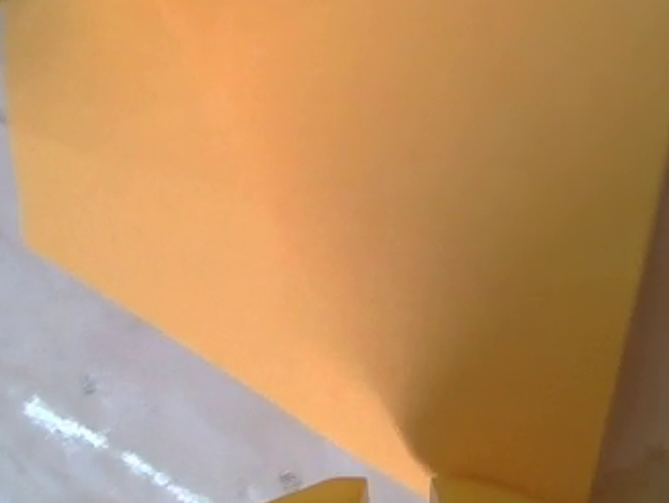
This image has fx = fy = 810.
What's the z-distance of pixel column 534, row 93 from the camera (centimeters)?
7.5 centimeters
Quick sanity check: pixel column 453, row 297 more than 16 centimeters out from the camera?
no
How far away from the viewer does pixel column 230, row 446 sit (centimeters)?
13.1 centimeters
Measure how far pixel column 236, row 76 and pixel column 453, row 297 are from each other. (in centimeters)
3.6 centimeters
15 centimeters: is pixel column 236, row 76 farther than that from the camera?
no
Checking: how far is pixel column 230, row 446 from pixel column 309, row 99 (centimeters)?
6.4 centimeters
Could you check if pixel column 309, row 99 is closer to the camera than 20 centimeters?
yes
